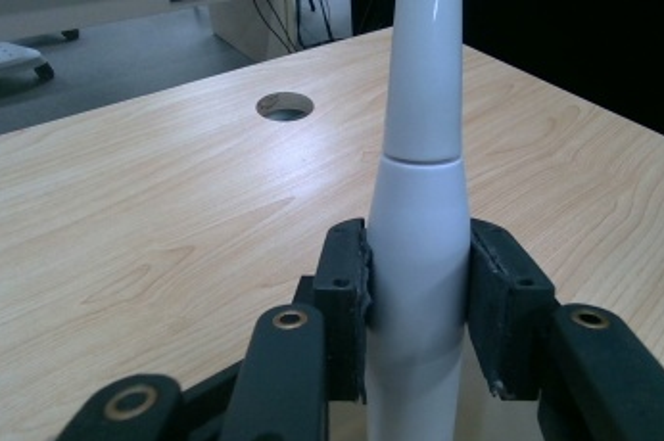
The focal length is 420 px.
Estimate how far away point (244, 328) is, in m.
0.21
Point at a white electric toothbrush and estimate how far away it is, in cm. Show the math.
Position in the image: (419, 209)
Opposite edges: (367, 230), (469, 230)
Span in pixels = 469 − 367 = 102 px
Real span ≈ 2.3 cm
Depth = focal length × real span ÷ span in pixels = 420 × 2.3 ÷ 102 = 9.5 cm
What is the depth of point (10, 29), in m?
1.01
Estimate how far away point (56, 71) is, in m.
1.54
